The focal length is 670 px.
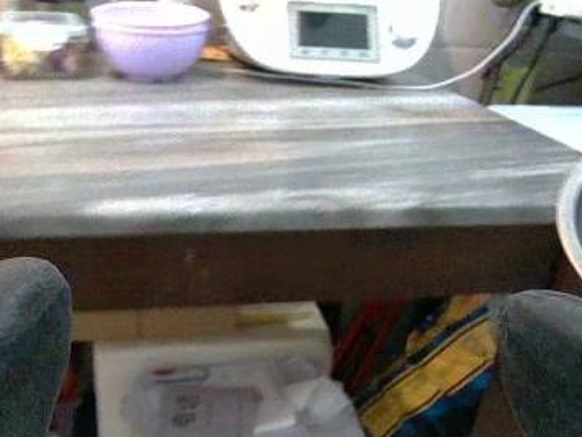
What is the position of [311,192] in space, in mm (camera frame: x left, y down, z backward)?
(-15, -19, -488)

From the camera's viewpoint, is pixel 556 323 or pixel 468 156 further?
pixel 468 156

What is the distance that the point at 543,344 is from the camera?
0.092 meters

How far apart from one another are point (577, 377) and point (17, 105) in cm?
66.3

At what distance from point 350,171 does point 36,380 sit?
18.63 inches

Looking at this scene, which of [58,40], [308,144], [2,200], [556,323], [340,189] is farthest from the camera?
[58,40]

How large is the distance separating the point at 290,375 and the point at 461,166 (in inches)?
20.79

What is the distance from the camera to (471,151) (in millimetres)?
629

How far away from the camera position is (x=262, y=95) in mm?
776

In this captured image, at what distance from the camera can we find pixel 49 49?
2.492 feet

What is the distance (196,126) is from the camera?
2.069 ft

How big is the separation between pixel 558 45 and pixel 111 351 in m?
0.794

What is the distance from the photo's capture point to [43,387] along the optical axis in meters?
0.086

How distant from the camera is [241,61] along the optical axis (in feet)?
3.016

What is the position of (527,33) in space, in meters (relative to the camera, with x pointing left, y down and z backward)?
(-0.357, -0.279, -1.058)

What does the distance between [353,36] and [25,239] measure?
55.2 centimetres

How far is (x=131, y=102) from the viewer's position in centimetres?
70.5

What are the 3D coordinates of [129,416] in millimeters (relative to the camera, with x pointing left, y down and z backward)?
(221, 273, -893)

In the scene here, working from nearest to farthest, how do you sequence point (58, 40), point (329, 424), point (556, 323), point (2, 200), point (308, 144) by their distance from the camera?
point (556, 323) → point (2, 200) → point (308, 144) → point (58, 40) → point (329, 424)

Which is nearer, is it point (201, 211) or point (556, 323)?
point (556, 323)

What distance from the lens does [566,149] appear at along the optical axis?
2.178 ft

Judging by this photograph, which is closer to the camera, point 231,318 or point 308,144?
point 308,144

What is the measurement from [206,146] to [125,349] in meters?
0.520
